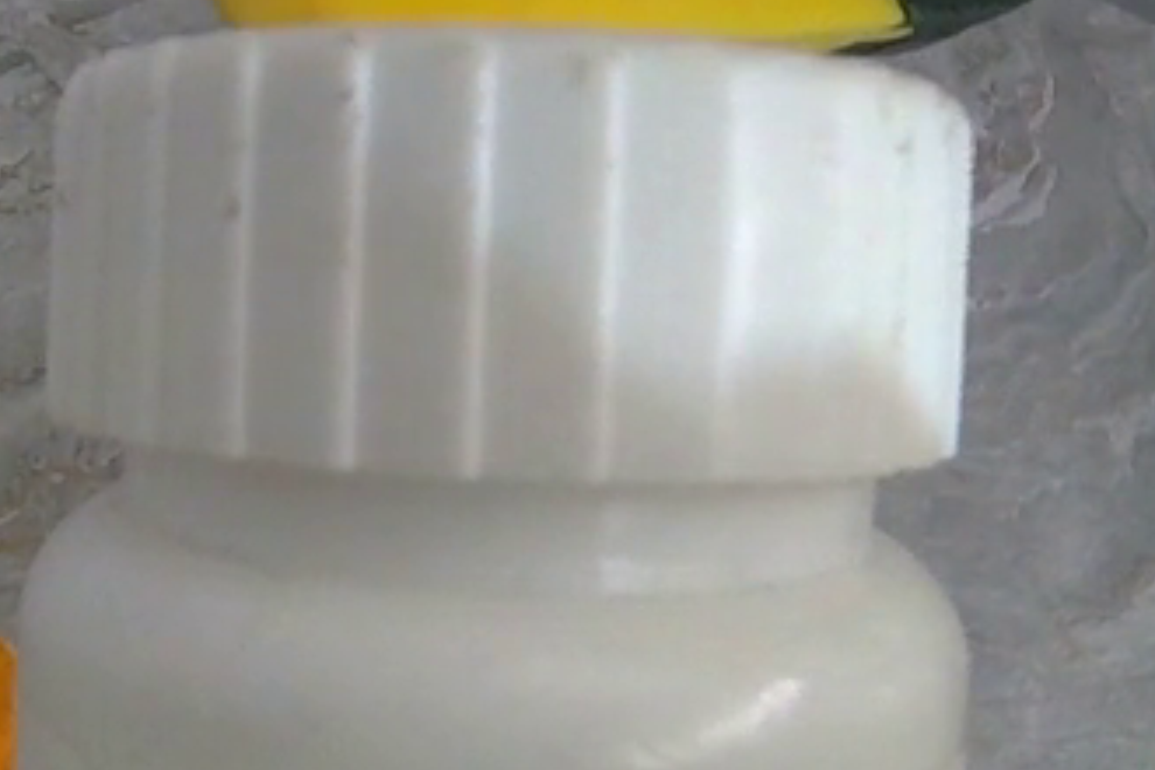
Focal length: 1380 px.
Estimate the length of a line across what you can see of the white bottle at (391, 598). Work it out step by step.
Physical size ≈ 4.4 cm
Endpoints: (21, 596), (945, 603)
Size in pixels = √((945 − 21)² + (603 − 596)²) = 924 px
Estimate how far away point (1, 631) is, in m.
0.301
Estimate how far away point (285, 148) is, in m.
0.055
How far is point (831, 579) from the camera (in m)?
0.062
